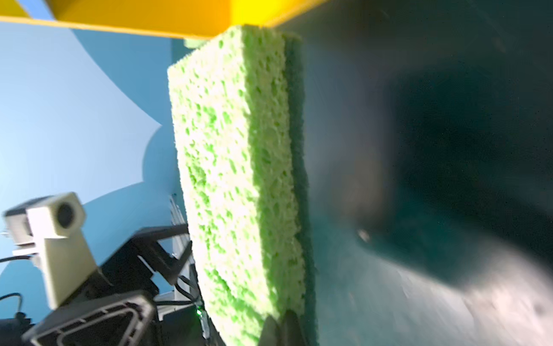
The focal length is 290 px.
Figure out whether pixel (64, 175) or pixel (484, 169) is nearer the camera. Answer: pixel (484, 169)
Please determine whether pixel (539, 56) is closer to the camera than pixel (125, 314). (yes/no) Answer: Yes
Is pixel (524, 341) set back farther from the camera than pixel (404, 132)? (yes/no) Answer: No
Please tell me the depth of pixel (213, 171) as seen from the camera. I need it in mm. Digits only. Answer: 101
